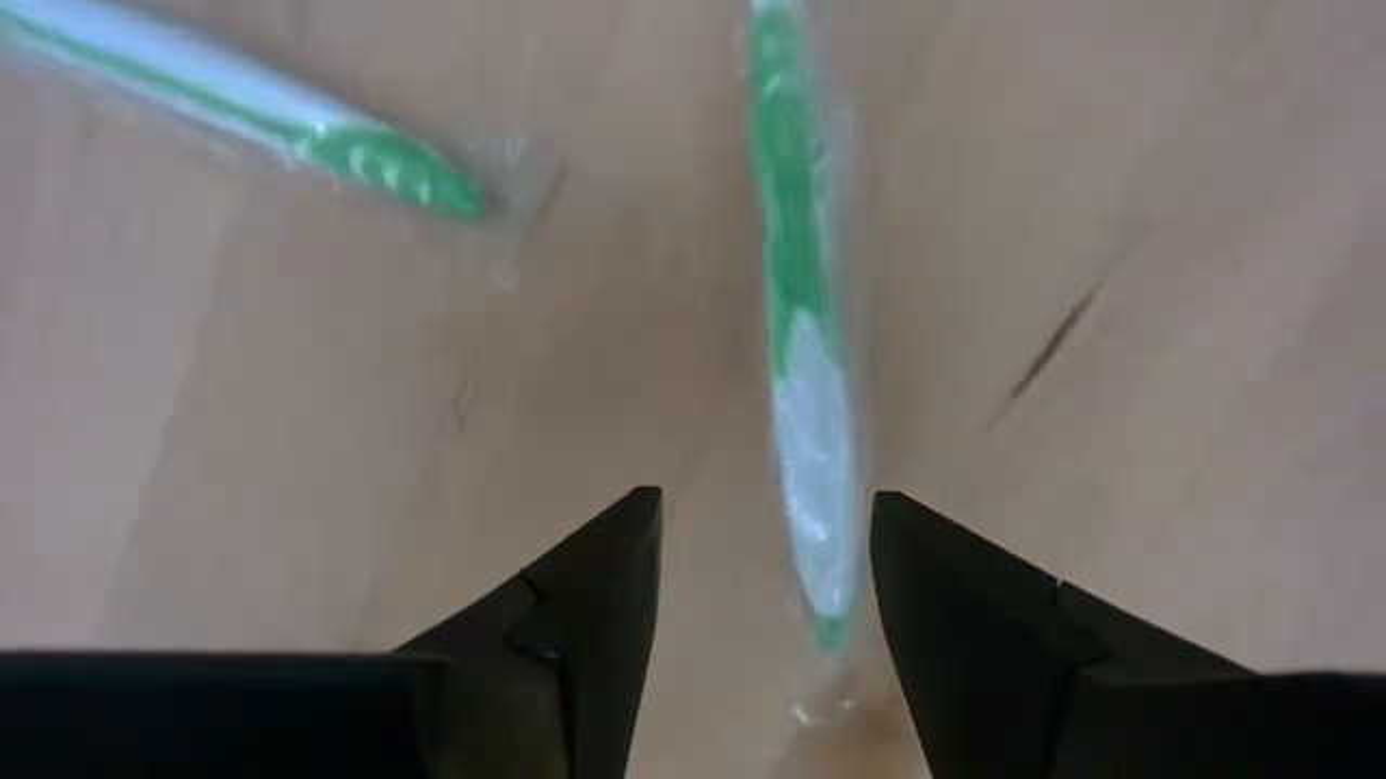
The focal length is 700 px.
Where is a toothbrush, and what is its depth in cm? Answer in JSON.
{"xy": [161, 61], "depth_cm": 11.0}
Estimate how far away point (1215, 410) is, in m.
0.140
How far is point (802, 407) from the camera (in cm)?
12.8
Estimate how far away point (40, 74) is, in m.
0.115
